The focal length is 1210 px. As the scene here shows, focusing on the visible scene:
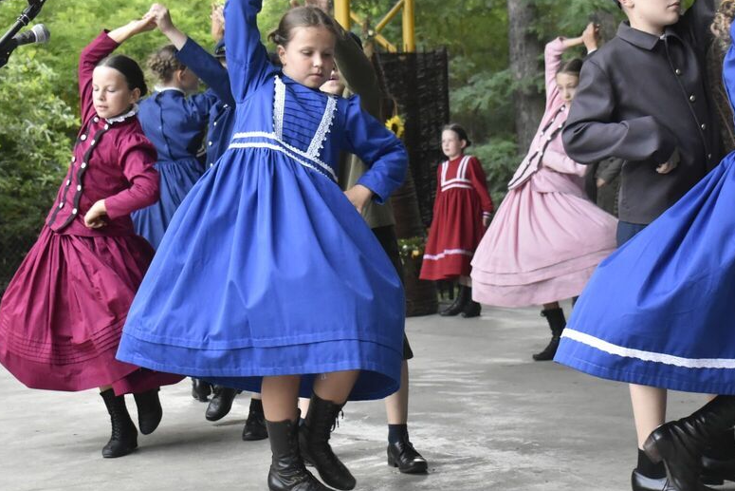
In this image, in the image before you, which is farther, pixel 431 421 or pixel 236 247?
pixel 431 421

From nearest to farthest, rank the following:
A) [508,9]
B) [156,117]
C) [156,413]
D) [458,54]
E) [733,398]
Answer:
1. [733,398]
2. [156,413]
3. [156,117]
4. [508,9]
5. [458,54]

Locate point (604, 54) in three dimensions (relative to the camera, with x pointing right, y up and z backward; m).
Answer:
(0.78, 0.62, -3.95)

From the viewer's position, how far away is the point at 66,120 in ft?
46.6

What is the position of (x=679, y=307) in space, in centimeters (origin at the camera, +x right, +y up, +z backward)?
(82, -16, -317)

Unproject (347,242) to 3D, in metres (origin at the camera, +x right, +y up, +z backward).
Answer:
(-0.06, 0.01, -3.67)

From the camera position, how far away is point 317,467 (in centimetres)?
391

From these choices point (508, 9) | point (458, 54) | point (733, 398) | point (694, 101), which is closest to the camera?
point (733, 398)

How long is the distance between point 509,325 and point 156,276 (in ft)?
19.1

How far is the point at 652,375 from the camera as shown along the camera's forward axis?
319 cm

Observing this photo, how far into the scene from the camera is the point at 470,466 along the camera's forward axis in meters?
4.35

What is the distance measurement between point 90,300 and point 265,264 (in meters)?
1.39

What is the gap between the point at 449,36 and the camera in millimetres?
22475

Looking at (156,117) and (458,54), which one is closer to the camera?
(156,117)

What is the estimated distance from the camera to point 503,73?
1878 cm

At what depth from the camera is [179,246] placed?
12.4 ft

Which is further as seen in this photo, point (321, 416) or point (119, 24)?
point (119, 24)

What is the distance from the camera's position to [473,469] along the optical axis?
429cm

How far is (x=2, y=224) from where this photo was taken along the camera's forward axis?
13.5 meters

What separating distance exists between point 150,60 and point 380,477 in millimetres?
2881

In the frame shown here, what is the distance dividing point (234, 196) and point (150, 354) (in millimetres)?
558

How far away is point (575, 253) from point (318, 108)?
3.14 m

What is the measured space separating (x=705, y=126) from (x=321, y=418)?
1552 mm
